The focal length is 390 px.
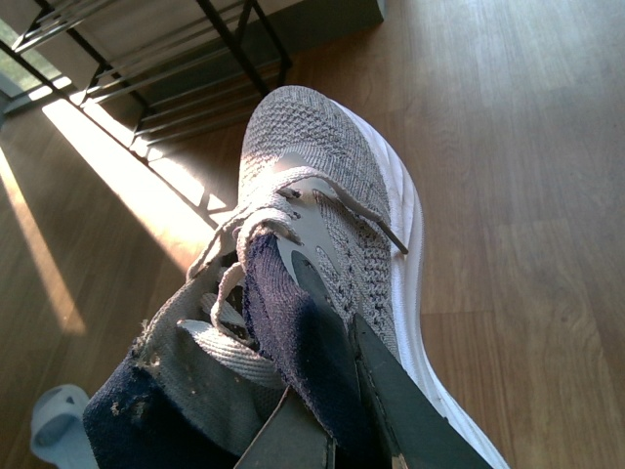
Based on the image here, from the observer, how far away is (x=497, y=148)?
65.3cm

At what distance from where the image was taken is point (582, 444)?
0.429 meters

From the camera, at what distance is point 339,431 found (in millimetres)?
64

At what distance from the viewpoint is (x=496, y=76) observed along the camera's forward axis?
28.67 inches

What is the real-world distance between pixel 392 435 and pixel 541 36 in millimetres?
898

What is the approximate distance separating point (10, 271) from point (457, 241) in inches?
49.31

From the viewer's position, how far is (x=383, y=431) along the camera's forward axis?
2.52 inches

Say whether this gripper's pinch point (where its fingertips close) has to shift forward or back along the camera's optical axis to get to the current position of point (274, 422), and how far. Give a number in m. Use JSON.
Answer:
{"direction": "back", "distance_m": 0.038}

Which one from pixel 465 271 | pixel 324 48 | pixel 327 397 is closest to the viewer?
pixel 327 397

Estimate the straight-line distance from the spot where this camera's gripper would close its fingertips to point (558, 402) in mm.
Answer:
485

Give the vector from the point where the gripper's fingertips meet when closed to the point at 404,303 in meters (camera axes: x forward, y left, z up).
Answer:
(0.042, -0.026, -0.001)

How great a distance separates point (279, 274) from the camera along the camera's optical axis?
8.1 cm

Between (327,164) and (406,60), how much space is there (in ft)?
2.682

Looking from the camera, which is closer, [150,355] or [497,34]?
[150,355]

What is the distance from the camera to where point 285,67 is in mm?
1003

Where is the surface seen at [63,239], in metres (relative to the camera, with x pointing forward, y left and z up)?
(1.102, 0.711, -0.002)

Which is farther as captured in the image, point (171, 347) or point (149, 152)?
point (149, 152)

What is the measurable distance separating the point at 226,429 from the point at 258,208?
0.057 m

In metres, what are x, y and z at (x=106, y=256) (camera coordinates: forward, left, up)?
(0.966, 0.514, -0.043)

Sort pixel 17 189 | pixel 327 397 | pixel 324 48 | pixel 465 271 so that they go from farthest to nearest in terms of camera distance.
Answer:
pixel 17 189 > pixel 324 48 > pixel 465 271 > pixel 327 397

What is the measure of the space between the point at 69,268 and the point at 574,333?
1106 mm

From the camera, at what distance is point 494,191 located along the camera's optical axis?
617 millimetres

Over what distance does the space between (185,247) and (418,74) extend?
0.621 m

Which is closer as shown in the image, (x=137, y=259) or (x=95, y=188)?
(x=137, y=259)

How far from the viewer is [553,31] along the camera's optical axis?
0.728m

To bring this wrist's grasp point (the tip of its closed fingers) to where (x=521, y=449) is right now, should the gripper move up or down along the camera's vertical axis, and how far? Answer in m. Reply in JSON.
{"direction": "down", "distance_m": 0.223}

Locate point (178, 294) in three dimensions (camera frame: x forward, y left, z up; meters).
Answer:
(0.104, 0.036, -0.015)
